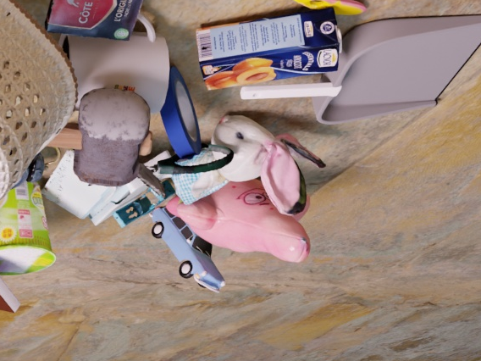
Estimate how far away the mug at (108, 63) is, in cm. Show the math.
Edge pixels: (61, 43), (167, 43)
True size ≈ 9.7 cm
Size in pixels = 167 − 61 = 106 px
Focal length ≈ 780 px
Distance from the camera = focal length × true size / size in pixels = 780 × 9.7 / 106 = 71.4 cm
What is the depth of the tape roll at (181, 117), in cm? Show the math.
Edge pixels: (170, 67), (195, 154)
True size ≈ 9.1 cm
Size in pixels = √((195 − 170)² + (154 − 67)²) = 91 px
Distance from the camera = focal length × true size / size in pixels = 780 × 9.1 / 91 = 78.0 cm
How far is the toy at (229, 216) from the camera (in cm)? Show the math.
Edge pixels: (165, 207), (307, 235)
True size ≈ 18.4 cm
Size in pixels = √((307 − 165)² + (235 − 207)²) = 145 px
Distance from the camera = focal length × true size / size in pixels = 780 × 18.4 / 145 = 99.0 cm
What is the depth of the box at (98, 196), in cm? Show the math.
Edge pixels: (43, 191), (170, 155)
True size ≈ 15.8 cm
Size in pixels = √((170 − 43)² + (191 − 155)²) = 132 px
Distance from the camera = focal length × true size / size in pixels = 780 × 15.8 / 132 = 93.4 cm
